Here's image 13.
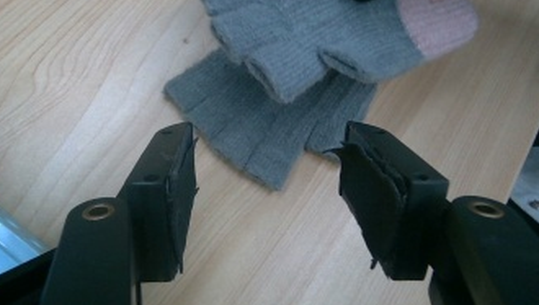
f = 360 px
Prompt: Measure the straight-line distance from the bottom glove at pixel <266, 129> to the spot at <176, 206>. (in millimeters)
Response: 138

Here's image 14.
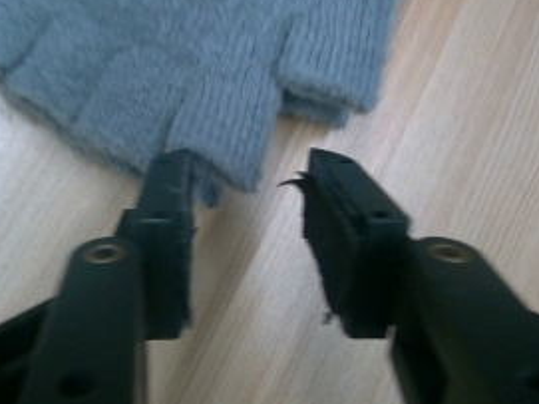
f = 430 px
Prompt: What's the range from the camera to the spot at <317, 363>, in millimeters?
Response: 135

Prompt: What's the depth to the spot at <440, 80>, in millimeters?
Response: 157

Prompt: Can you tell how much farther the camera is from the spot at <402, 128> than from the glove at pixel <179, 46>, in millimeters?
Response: 25

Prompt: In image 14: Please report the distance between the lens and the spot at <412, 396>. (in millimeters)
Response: 73

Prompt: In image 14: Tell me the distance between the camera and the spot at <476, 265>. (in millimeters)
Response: 76

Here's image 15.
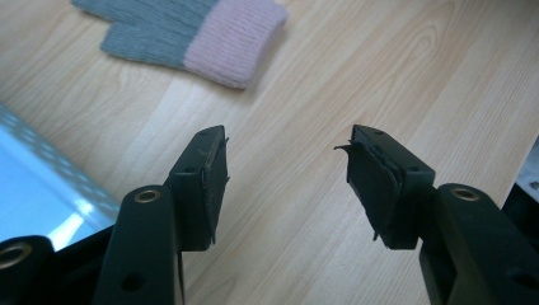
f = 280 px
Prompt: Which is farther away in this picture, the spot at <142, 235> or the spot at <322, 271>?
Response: spot at <322, 271>

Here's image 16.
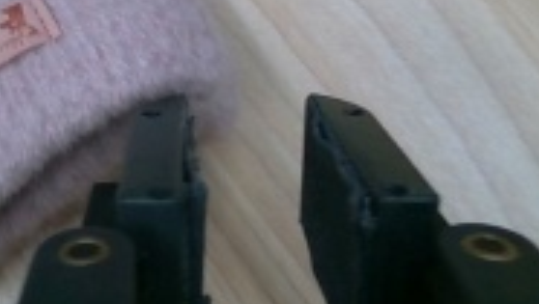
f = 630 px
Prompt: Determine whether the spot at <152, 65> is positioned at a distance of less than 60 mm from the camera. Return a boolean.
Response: false

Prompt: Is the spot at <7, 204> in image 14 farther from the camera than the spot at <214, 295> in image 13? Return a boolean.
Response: false

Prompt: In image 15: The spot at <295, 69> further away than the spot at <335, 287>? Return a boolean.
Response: true

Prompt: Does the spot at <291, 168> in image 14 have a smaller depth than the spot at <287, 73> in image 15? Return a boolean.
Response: true

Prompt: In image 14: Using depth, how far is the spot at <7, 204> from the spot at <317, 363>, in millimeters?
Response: 104

